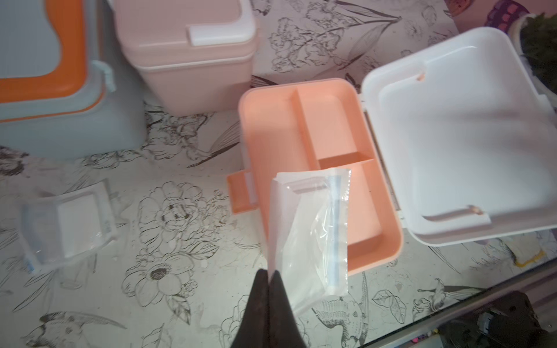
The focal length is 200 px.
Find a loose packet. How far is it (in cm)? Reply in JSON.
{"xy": [69, 222], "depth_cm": 28.1}
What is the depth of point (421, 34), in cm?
49.6
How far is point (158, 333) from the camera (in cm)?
27.5
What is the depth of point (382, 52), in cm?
46.0
